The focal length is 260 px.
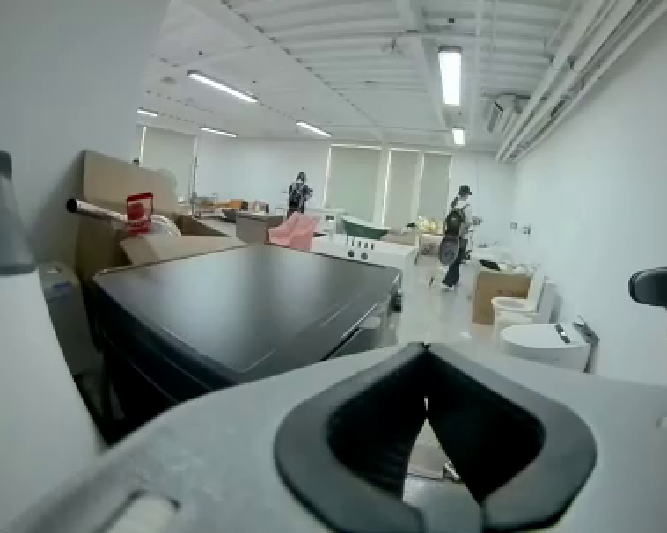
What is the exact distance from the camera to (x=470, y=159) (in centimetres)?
424.3

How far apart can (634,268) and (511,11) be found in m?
2.074

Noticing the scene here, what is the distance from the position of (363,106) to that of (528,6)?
338.2 cm

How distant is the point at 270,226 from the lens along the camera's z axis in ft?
15.906

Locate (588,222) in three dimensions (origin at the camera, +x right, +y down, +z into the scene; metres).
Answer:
(2.107, -0.292, 1.538)

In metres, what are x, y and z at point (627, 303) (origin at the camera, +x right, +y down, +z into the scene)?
(1.715, 0.334, 0.995)

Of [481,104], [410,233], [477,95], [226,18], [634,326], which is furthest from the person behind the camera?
[410,233]

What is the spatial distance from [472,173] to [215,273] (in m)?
4.934

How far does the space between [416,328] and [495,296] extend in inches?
37.59

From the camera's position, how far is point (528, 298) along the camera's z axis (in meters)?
2.351

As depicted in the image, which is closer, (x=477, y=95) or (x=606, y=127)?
(x=606, y=127)

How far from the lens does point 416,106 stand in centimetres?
361.2

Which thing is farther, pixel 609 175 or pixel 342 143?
pixel 342 143

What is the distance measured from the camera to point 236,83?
3.778 metres

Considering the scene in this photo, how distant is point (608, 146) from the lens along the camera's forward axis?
1.170 metres

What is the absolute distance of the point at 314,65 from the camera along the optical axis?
292.2 cm

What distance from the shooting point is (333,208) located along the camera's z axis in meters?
5.410

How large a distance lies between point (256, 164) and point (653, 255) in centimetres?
618.8

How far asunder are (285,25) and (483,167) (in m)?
4.024

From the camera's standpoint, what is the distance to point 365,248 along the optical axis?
3.761m

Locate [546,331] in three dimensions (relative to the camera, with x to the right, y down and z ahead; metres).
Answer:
(1.547, 0.577, 1.596)

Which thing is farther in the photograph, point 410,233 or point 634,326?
point 410,233

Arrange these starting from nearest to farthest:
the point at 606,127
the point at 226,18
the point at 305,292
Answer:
the point at 305,292 → the point at 606,127 → the point at 226,18
